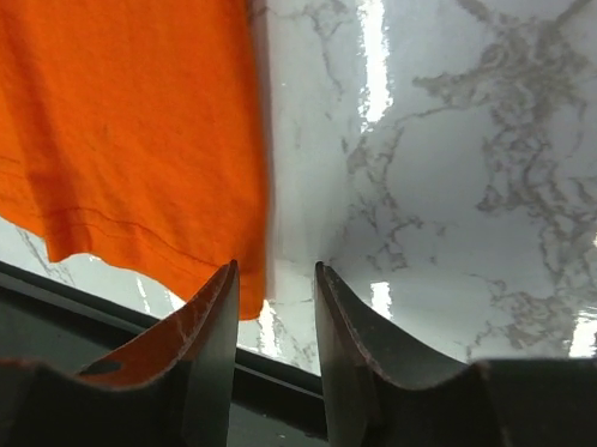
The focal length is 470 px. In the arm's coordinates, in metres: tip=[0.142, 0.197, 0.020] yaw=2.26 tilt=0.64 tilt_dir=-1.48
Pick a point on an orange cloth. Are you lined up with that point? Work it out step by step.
Orange cloth: at (80, 97)
Spot straight below the gripper: (292, 258)
Error right in the picture ≈ -0.086 m
Error up in the picture ≈ 0.044 m
Picture right, in the arm's axes = (cos(yaw), sin(yaw)) = (cos(2.26), sin(2.26)) = (-0.636, 0.772)
Picture up, in the arm's axes = (-sin(yaw), cos(yaw)) = (-0.772, -0.636)
Move = error right × picture right + error up × picture up = -0.086 × (-0.636, 0.772) + 0.044 × (-0.772, -0.636) = (0.021, -0.094) m
New position = tip + move = (0.142, 0.197) + (0.021, -0.094) = (0.163, 0.103) m
Distance to move = √(0.021² + (-0.094)²) = 0.096 m
Lined up (within 0.02 m)? 0.096 ≥ 0.02, so no
